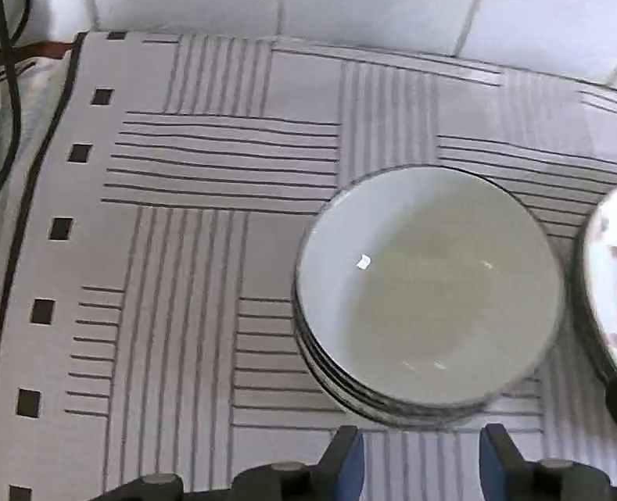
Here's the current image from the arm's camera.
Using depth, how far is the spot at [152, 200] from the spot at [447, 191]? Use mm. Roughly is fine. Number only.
190
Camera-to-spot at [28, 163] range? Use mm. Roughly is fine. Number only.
370
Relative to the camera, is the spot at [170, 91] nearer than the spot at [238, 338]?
no
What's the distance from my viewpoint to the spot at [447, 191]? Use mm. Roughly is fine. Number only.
271
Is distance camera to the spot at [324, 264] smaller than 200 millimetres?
no
